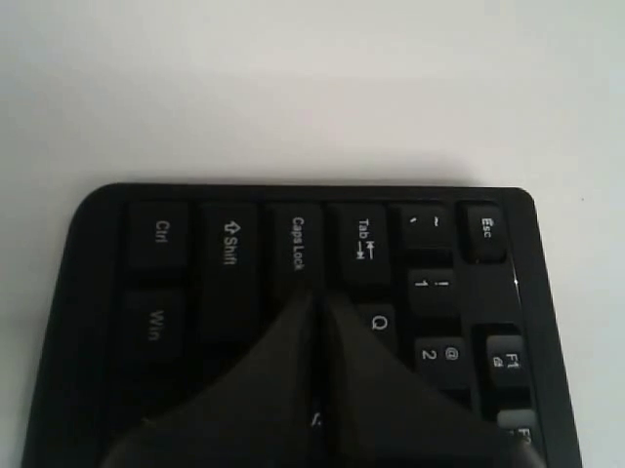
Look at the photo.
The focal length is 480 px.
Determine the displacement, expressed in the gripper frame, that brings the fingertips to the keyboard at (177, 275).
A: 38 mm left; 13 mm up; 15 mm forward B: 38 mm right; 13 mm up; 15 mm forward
A
